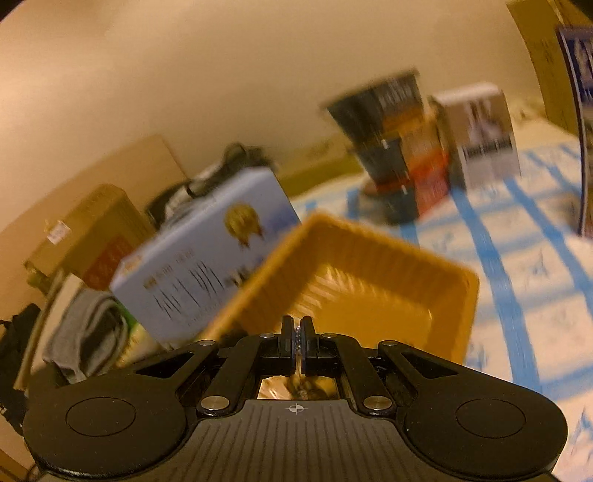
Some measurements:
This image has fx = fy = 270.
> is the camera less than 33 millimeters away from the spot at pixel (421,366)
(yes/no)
no
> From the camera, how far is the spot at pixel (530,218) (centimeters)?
30.8
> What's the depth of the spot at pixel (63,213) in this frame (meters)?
0.731
